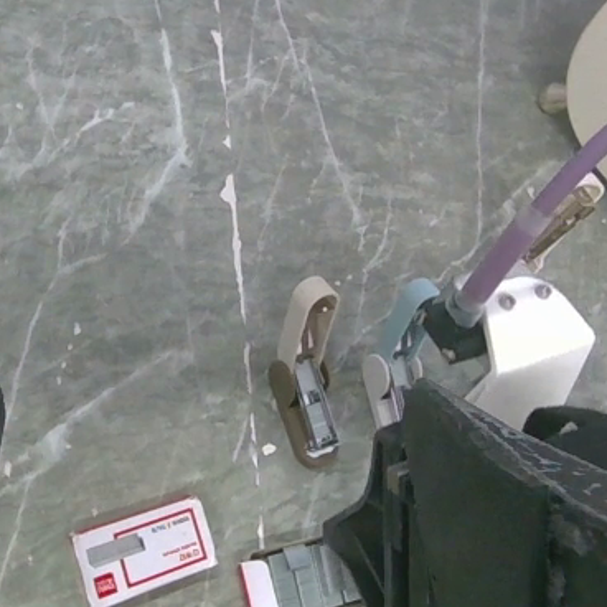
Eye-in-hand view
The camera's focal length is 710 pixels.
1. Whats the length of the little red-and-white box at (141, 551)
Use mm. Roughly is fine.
66
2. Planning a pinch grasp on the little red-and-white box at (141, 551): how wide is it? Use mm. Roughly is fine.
38
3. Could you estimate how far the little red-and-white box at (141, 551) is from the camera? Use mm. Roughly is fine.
353
